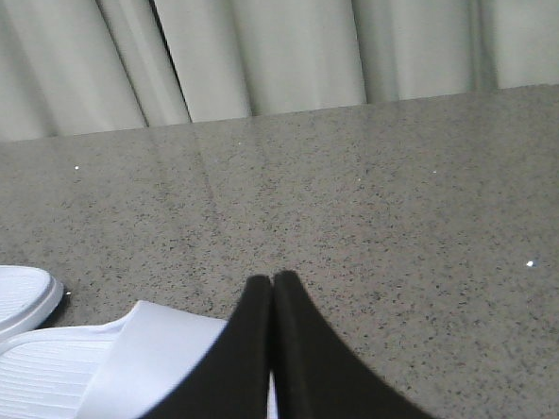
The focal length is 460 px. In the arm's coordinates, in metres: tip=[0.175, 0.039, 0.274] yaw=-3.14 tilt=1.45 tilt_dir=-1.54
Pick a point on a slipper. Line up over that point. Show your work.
Slipper: pixel (10, 298)
Going straight down, the gripper lands: below the image
Gap right in the image ≈ -0.241 m
Gap up in the image ≈ 0.203 m
Image right, in the arm's axes = (cos(yaw), sin(yaw)) = (cos(-3.14), sin(-3.14)) = (-1.000, -0.002)
Image up, in the arm's axes = (-sin(yaw), cos(yaw)) = (0.002, -1.000)
Move = gap right · image right + gap up · image up = -0.241 · (-1.000, -0.002) + 0.203 · (0.002, -1.000) = (0.241, -0.203) m
Goal = tip + move = (0.175, 0.039) + (0.241, -0.203) = (0.416, -0.164) m
Distance to move = √(0.241² + (-0.203)²) = 0.315 m
Already lined up (within 0.02 m)? 0.315 ≥ 0.02, so no
